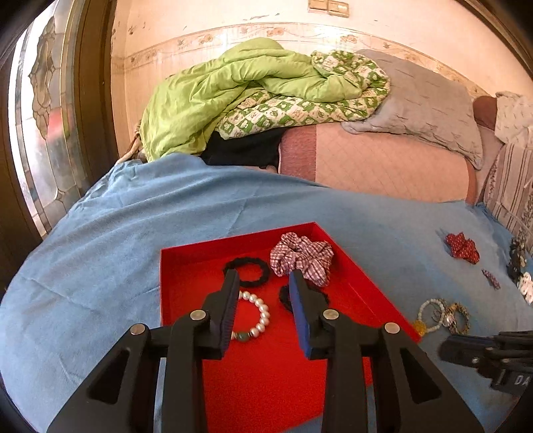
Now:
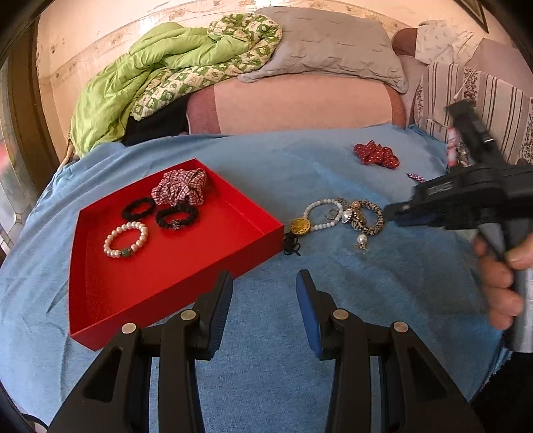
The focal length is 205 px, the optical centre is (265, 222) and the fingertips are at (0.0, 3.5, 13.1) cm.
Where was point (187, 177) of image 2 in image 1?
[314, 250]
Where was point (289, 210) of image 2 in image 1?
[408, 309]
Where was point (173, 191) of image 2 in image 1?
[301, 267]
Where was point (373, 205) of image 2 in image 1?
[464, 309]
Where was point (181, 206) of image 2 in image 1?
[307, 285]
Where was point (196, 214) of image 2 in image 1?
[326, 300]
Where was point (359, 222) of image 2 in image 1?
[456, 327]
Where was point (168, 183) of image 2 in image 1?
[292, 253]
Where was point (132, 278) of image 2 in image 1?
[252, 374]
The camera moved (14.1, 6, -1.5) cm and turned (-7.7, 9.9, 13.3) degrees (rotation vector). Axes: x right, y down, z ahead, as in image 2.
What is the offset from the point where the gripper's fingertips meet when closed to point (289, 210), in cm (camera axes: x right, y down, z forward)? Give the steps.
Same point in image 1: (408, 309)
Lens distortion: too large to triangulate
Depth ≈ 27.2 cm
Right of the camera = (x - centre x) * depth / focal length = (289 - 265) * 27.2 / 205 = 3.2 cm
Down from the camera = (y - centre y) * depth / focal length = (210 - 222) * 27.2 / 205 = -1.6 cm
Offset = (right, down, depth) - fingertips = (3.2, -1.6, 27.2) - (0.0, 3.5, 13.1) = (3.2, -5.1, 14.1) cm
Would closing now pinch that exact spot? no
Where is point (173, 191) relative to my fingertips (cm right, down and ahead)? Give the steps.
Same point in image 1: (301, 267)
Lens distortion: too large to triangulate
Depth ≈ 27.1 cm
Right of the camera ≈ -13.2 cm
Down from the camera ≈ -4.5 cm
Offset = (right, down, depth) - fingertips = (-13.2, -4.5, 27.1) - (0.0, 3.5, 13.1) = (-13.2, -8.0, 14.0) cm
Would closing now pinch that exact spot? no
